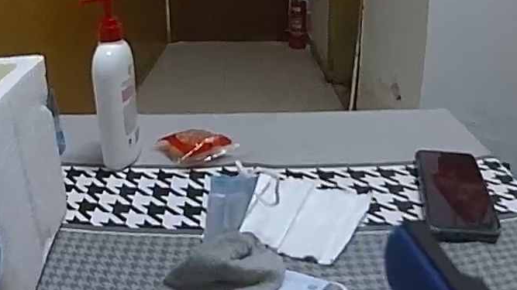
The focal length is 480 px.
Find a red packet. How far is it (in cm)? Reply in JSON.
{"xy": [197, 145], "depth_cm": 53.9}
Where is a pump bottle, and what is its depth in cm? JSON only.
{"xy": [115, 97], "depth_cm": 51.4}
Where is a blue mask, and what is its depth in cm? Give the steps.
Position in the image: (225, 202)
Edges: (225, 233), (235, 172)
Apparent size = √((235 − 225)² + (233 − 172)²) = 62 px
Physical size ≈ 4.8 cm
Distance from the camera = focal length × physical size ÷ apparent size = 480 × 4.8 ÷ 62 = 37.2 cm
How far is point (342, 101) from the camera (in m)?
2.710
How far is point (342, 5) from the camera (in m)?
2.805
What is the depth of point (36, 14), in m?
1.558
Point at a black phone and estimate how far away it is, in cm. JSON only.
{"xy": [456, 194], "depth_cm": 42.2}
